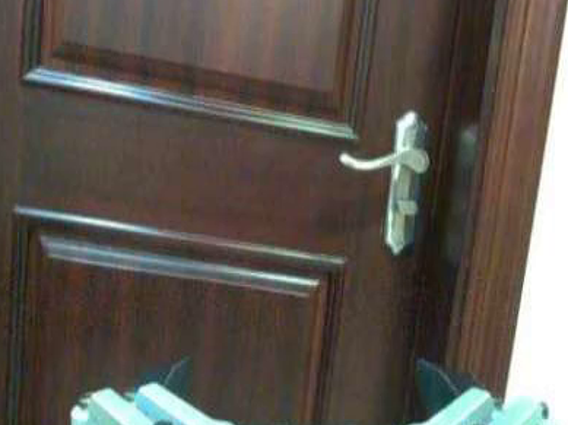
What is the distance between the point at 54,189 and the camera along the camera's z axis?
1.970ft

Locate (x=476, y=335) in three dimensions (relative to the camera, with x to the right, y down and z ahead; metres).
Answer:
(0.225, 0.108, 0.558)

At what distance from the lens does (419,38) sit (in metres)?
0.619

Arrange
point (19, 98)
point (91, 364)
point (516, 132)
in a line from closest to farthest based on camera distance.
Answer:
point (516, 132) < point (19, 98) < point (91, 364)

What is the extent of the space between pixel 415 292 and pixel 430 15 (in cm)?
27.6

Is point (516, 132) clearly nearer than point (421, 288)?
Yes

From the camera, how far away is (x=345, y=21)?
2.002 ft

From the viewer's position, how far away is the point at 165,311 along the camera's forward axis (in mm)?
629

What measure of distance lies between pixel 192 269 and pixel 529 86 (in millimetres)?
434

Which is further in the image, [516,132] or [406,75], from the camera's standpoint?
[406,75]

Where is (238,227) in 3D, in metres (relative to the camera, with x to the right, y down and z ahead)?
(-0.059, 0.015, 0.626)

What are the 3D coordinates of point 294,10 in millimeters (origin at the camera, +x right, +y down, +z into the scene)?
(13, -191, 604)

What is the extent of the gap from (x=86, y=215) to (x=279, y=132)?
0.851 feet

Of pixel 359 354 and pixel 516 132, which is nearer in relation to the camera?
pixel 516 132

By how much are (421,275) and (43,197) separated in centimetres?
50.0

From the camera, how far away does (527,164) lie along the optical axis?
1.756 ft

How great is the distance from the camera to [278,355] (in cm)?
64.8

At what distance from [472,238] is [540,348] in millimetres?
134

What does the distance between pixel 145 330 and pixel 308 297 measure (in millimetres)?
220

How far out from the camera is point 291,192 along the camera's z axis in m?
0.626

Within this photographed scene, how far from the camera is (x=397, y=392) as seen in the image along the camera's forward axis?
2.194 feet

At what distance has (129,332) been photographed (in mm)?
628

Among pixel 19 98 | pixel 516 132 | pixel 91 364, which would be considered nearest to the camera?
pixel 516 132
